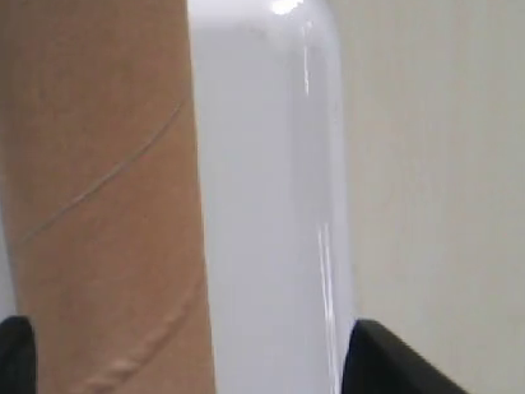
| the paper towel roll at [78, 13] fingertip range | 7.1 centimetres |
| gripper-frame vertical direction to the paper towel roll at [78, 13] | up |
